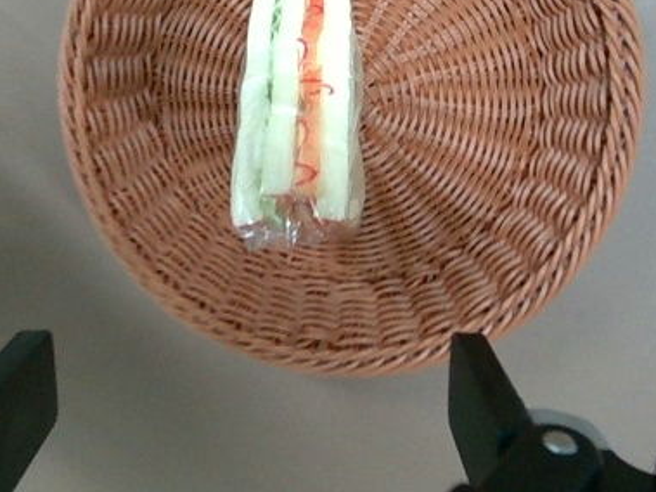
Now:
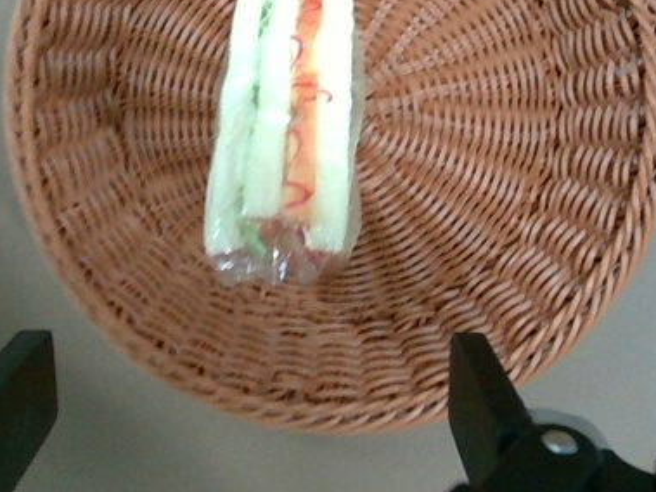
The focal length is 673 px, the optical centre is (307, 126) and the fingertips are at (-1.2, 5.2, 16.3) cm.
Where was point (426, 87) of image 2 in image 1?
[421, 73]
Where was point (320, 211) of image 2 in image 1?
[324, 187]
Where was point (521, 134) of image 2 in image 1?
[509, 110]
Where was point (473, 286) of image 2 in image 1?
[473, 245]
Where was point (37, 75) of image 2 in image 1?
[86, 80]
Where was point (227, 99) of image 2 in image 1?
[246, 96]
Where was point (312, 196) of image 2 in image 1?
[317, 175]
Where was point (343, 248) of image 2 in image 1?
[345, 217]
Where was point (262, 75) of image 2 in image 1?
[274, 74]
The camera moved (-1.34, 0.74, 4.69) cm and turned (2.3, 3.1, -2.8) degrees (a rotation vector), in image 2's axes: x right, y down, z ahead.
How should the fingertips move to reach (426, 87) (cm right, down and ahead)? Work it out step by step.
Same point in image 1: (421, 73)
Lens distortion: small
Without the rotation = (421, 73) rotated by (-2.3, -3.1, 2.8) degrees = (385, 105)
Disparity in x = 385 − 426 = -41 px
Pixels from centre = 385 − 307 = 78 px
Depth = (focal length × move right − pixels from centre × move ahead) / disparity = (673 × (-1.34) − 78 × 4.69) / (-41) = (-901.82 − 365.82) / (-41) = -1267.64 / (-41) = 30.9 cm
Right of the camera = (x − centre x) × depth / focal length = (426 − 307) × 30.9 / 673 = 5.5 cm
Down from the camera = (y − centre y) × depth / focal length = (87 − 126) × 30.9 / 673 = -1.8 cm
From the fingertips = (right, down, depth) − fingertips = (5.5, -1.8, 30.9) − (-1.2, 5.2, 16.3) = (6.7, -7.0, 14.6) cm
Between the fingers? no
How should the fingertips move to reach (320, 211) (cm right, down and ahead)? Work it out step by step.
Same point in image 1: (324, 187)
Lens distortion: small
Without the rotation = (324, 187) rotated by (-2.3, -3.1, 2.8) degrees = (284, 214)
Disparity in x = 284 − 320 = -36 px
Pixels from centre = 284 − 307 = -23 px
Depth = (focal length × move right − pixels from centre × move ahead) / disparity = (673 × (-1.34) − (-23) × 4.69) / (-36) = (-901.82 − (-107.87)) / (-36) = -793.95 / (-36) = 22.1 cm
Right of the camera = (x − centre x) × depth / focal length = (320 − 307) × 22.1 / 673 = 0.4 cm
Down from the camera = (y − centre y) × depth / focal length = (211 − 126) × 22.1 / 673 = 2.8 cm
From the fingertips = (right, down, depth) − fingertips = (0.4, 2.8, 22.1) − (-1.2, 5.2, 16.3) = (1.6, -2.4, 5.8) cm
Between the fingers? no
